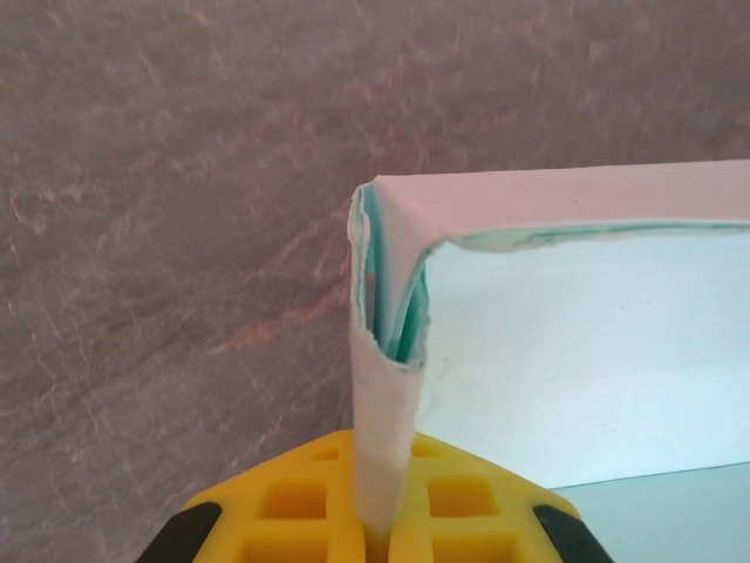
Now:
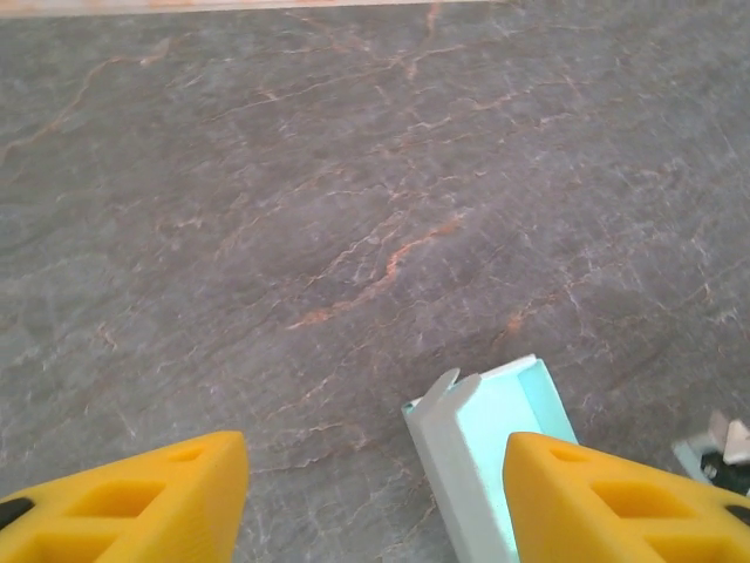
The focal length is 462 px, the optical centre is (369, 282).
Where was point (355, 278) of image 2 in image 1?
[316, 272]
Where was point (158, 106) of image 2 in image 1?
[33, 29]
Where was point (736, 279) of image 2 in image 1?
out of view
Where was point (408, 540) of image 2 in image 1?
out of view
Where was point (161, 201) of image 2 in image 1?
[22, 161]
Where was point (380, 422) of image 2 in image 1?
hidden
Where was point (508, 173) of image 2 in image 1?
[546, 119]
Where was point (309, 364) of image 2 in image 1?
[239, 411]
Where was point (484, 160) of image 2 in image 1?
[511, 101]
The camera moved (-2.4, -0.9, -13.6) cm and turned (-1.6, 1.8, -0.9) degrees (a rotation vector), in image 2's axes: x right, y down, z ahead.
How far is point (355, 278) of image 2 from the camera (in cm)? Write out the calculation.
In image 1: (316, 272)
Lens distortion: small
With the camera's turn undone = (316, 272) rotated by (1.6, -1.8, 0.9) degrees = (301, 258)
Parallax in x = 301 - 355 = -54 px
Pixels from centre = 301 - 369 = -68 px
Depth = (focal length * move right - pixels from centre * move ahead) / parallax = (462 * (-2.4) - (-68) * (-13.6)) / (-54) = (-1108.8 - 924.8) / (-54) = -2033.6 / (-54) = 37.7 cm
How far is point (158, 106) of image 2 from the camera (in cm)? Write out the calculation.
In image 1: (33, 29)
Lens distortion: small
With the camera's turn undone = (33, 29) rotated by (1.6, -1.8, 0.9) degrees = (9, 0)
Parallax in x = 9 - 158 = -149 px
Pixels from centre = 9 - 369 = -360 px
Depth = (focal length * move right - pixels from centre * move ahead) / parallax = (462 * (-2.4) - (-360) * (-13.6)) / (-149) = (-1108.8 - 4896) / (-149) = -6004.8 / (-149) = 40.3 cm
